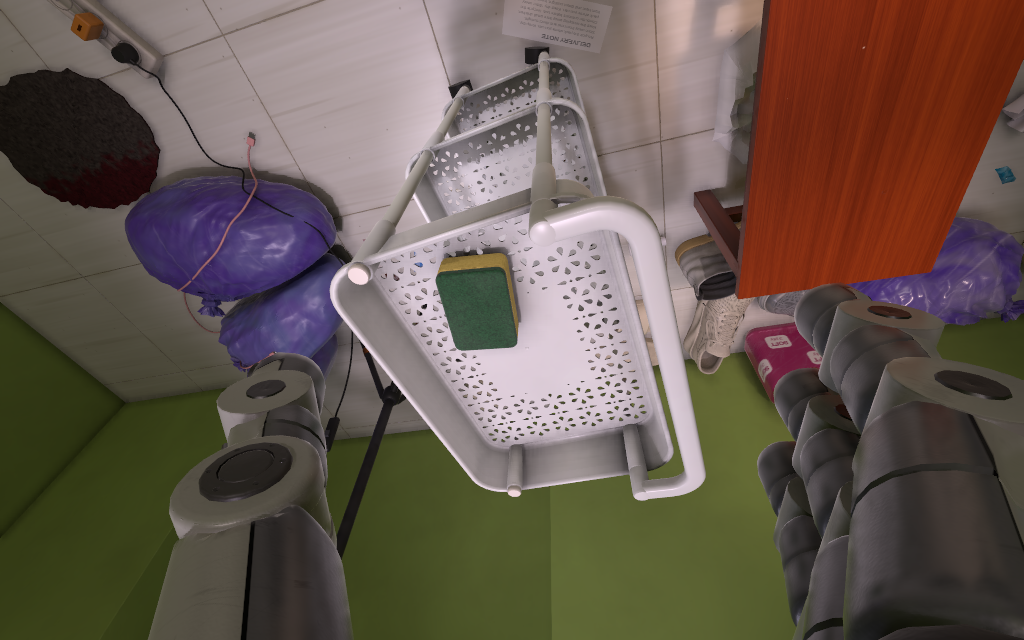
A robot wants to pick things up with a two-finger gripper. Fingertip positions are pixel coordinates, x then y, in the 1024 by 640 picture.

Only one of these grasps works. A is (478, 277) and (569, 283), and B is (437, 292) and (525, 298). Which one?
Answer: B

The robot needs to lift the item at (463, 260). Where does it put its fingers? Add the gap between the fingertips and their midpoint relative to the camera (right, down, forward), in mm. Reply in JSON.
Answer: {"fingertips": [[432, 282], [518, 259]], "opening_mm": 89, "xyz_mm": [-36, -46, 417]}

